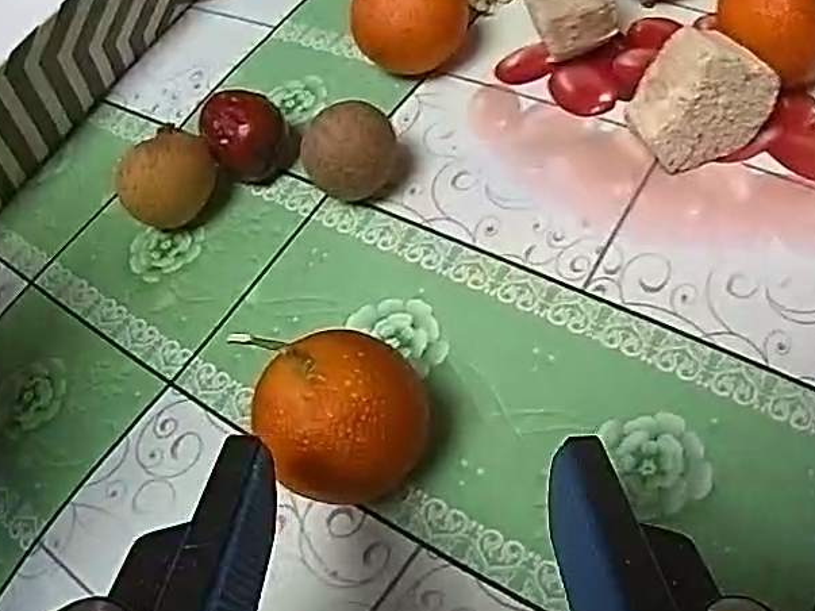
- From the viewpoint of someone facing the lens, which side is the brown fruit at x=162, y=177 on when compared to the orange at x=771, y=7, right or left?
- Right.
- If you counted objects on each side of the photo's vertical midline, which side's count, right or left, would include the brown fruit at x=162, y=177?
- Left.
